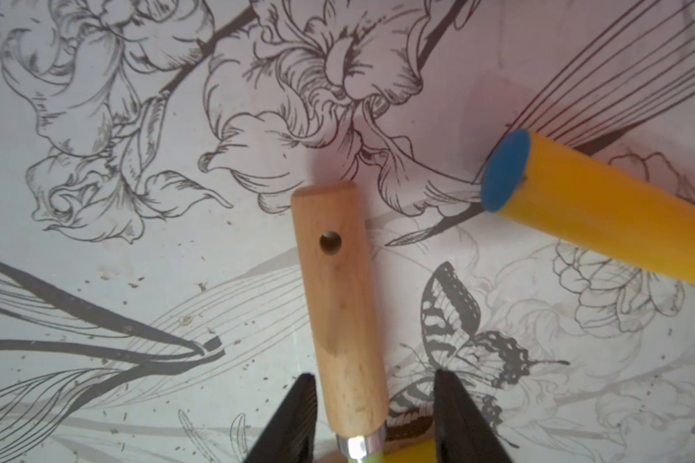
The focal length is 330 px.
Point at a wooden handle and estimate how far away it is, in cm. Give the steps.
Pixel: (327, 206)
Edge pixels: (323, 185), (362, 435)
Span in the image = √((362 - 323)² + (435 - 185)²) = 253 px
Physical span ≈ 7.9 cm
Distance from the camera = focal length × physical span / span in the image = 330 × 7.9 / 253 = 10.3 cm
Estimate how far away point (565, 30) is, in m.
0.10
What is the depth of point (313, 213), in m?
0.10
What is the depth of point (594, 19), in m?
0.10
